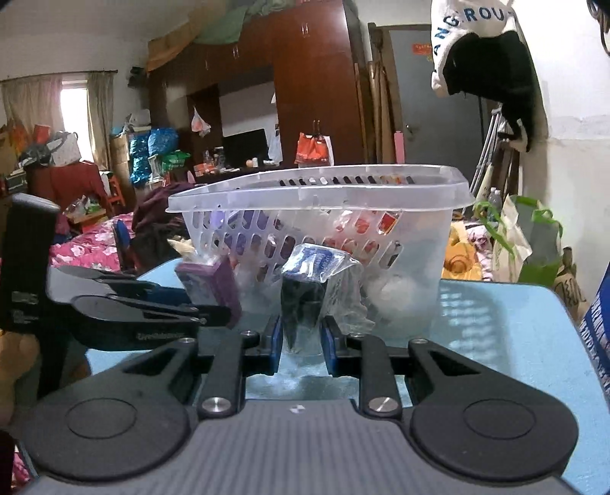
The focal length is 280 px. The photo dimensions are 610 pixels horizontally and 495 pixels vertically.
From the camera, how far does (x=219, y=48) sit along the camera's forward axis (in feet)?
7.78

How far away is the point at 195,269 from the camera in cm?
23.3

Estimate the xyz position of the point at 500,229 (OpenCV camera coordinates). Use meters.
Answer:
(0.570, -0.074, 0.671)

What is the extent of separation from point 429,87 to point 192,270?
8.831 ft

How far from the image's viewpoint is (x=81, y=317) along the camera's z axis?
0.12 m

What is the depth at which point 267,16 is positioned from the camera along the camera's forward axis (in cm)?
203.6

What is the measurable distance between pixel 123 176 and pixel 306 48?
2.70 metres

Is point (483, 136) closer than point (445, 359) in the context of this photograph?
No

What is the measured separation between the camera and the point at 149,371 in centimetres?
7.0

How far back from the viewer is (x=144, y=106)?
3.11 meters

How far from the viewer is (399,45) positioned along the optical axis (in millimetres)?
1998

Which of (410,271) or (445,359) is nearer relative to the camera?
(445,359)

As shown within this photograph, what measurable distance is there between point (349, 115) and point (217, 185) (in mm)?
2209

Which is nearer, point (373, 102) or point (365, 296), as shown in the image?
point (365, 296)

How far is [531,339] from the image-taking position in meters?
0.18

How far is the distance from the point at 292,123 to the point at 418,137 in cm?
116.9

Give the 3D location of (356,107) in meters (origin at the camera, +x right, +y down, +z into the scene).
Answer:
(0.457, -1.244, 2.152)

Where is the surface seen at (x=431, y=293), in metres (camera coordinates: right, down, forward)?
(0.102, 0.031, 0.208)

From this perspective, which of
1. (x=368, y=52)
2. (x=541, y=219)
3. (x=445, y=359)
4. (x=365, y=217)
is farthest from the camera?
(x=368, y=52)

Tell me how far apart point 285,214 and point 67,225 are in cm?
291.6

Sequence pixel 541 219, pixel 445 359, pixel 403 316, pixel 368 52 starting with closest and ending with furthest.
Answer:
1. pixel 445 359
2. pixel 403 316
3. pixel 541 219
4. pixel 368 52

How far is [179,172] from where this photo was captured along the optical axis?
2965 mm

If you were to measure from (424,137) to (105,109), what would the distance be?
3900 millimetres
